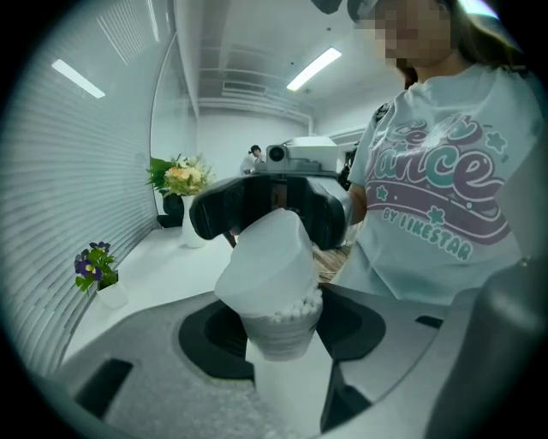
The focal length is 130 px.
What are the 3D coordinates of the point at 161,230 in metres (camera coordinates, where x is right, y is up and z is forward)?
(-0.676, -0.064, 0.591)

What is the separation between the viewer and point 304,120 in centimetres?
292.0

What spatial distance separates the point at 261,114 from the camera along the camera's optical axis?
2.73m

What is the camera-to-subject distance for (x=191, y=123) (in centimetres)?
163.4

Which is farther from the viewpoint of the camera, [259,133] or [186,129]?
[259,133]

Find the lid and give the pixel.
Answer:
(270, 258)

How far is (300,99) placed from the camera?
247.4cm

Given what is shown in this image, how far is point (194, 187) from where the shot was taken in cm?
37.8

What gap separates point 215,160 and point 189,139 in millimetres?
968

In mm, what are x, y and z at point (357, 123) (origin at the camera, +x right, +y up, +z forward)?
(1537, 1873, 1965)

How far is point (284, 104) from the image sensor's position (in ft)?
8.11

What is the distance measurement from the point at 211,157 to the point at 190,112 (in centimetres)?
108.9

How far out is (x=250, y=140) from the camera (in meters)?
2.81

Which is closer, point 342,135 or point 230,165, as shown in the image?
point 342,135

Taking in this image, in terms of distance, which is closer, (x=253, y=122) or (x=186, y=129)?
(x=186, y=129)

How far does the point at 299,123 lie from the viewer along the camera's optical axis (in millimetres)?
3164

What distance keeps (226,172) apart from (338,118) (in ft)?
9.29

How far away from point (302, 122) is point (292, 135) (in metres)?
0.46
